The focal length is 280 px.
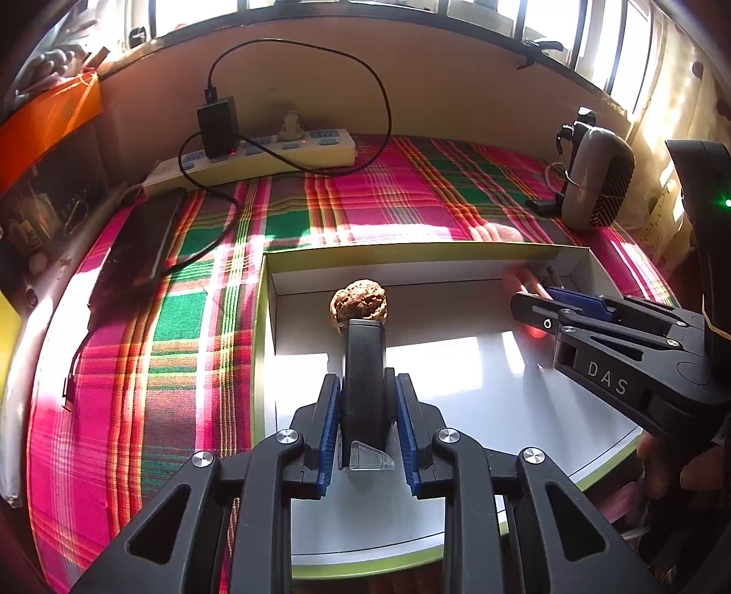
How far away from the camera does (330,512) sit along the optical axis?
99 millimetres

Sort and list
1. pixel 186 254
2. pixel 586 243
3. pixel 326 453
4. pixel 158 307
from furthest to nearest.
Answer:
pixel 586 243 > pixel 186 254 > pixel 158 307 > pixel 326 453

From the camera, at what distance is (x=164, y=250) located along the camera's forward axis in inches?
7.05

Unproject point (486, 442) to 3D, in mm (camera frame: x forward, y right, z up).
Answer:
(121, 61, -66)

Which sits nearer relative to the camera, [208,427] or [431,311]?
[208,427]

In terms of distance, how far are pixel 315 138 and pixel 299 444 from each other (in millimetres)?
320

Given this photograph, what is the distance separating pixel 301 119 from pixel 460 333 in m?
0.370

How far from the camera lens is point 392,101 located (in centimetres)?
33.2

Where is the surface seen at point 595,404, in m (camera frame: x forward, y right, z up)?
(0.133, 0.152, -0.062)

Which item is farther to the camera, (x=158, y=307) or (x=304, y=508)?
(x=158, y=307)

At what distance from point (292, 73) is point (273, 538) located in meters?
0.445

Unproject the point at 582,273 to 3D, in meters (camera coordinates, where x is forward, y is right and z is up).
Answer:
(0.183, 0.181, 0.031)

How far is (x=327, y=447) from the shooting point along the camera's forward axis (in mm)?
80

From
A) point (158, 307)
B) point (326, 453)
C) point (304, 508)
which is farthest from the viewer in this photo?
point (158, 307)

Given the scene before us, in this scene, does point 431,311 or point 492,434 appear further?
point 431,311

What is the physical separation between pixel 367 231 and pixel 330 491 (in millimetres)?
176

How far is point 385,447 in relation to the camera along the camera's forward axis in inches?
3.79

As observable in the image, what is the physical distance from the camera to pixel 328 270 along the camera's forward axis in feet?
0.511

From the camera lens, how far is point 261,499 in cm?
5.3

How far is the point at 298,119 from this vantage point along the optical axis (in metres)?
0.274

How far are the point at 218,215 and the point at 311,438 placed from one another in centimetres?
22.6

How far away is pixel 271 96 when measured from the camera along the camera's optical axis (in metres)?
0.294

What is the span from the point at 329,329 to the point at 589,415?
174 millimetres
